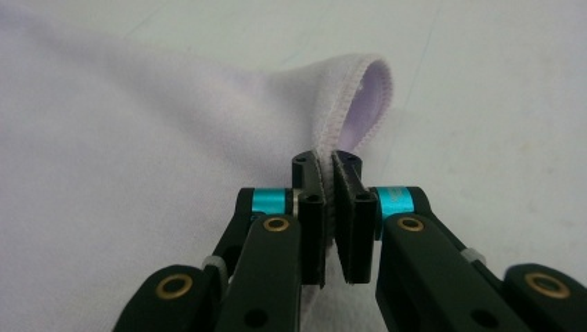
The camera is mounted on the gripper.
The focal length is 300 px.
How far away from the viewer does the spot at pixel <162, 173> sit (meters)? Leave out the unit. 0.145
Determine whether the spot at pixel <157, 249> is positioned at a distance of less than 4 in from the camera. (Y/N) N
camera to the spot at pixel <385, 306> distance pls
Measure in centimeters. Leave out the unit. 7.1
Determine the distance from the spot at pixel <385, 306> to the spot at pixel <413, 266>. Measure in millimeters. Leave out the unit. 21
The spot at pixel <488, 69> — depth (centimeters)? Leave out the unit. 16.2
